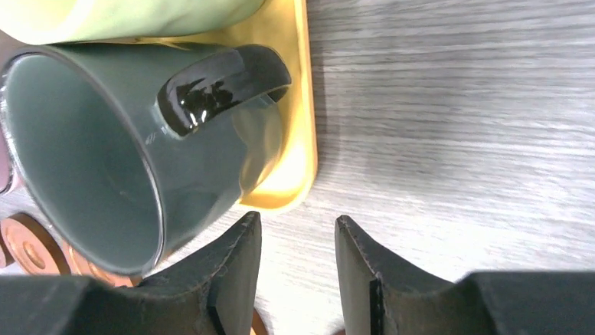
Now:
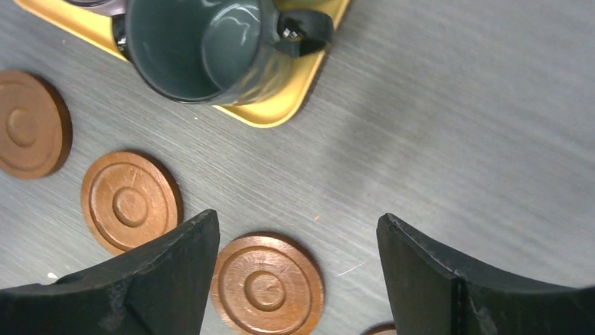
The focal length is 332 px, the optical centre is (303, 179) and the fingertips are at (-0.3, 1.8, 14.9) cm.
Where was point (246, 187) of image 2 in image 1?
[309, 279]
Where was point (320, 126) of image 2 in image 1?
[360, 175]
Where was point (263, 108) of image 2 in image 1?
[277, 181]
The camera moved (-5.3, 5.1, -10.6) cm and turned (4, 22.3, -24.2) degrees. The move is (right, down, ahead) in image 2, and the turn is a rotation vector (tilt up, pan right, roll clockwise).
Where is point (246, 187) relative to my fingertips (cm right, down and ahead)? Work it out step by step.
In image 1: (309, 279)
Lens distortion: small
Corrected for the turn = (309, 279) rotated by (-4, -22.3, 24.2) degrees = (122, 279)
Parallax in x = 122 − 246 = -124 px
Pixels from centre = 122 − 303 = -181 px
Depth = (focal length × move right − pixels from centre × move ahead) ÷ parallax = (332 × (-5.3) − (-181) × (-10.6)) ÷ (-124) = (-1759.6 − 1918.6) ÷ (-124) = -3678.2 ÷ (-124) = 29.7 cm
Right of the camera = (x − centre x) × depth ÷ focal length = (246 − 303) × 29.7 ÷ 332 = -5.1 cm
Down from the camera = (y − centre y) × depth ÷ focal length = (187 − 179) × 29.7 ÷ 332 = 0.7 cm
From the fingertips = (right, down, depth) − fingertips = (-5.1, 0.7, 29.7) − (-0.3, 1.8, 14.9) = (-4.8, -1.1, 14.8) cm
Between the fingers? no
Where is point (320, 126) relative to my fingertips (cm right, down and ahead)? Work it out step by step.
In image 1: (360, 175)
Lens distortion: small
Corrected for the turn = (360, 175) rotated by (-4, -22.3, 24.2) degrees = (224, 194)
Parallax in x = 224 − 320 = -96 px
Pixels from centre = 224 − 303 = -79 px
Depth = (focal length × move right − pixels from centre × move ahead) ÷ parallax = (332 × (-5.3) − (-79) × (-10.6)) ÷ (-96) = (-1759.6 − 837.4) ÷ (-96) = -2597 ÷ (-96) = 27.1 cm
Right of the camera = (x − centre x) × depth ÷ focal length = (320 − 303) × 27.1 ÷ 332 = 1.4 cm
Down from the camera = (y − centre y) × depth ÷ focal length = (126 − 179) × 27.1 ÷ 332 = -4.3 cm
From the fingertips = (right, down, depth) − fingertips = (1.4, -4.3, 27.1) − (-0.3, 1.8, 14.9) = (1.7, -6.1, 12.2) cm
Between the fingers? no
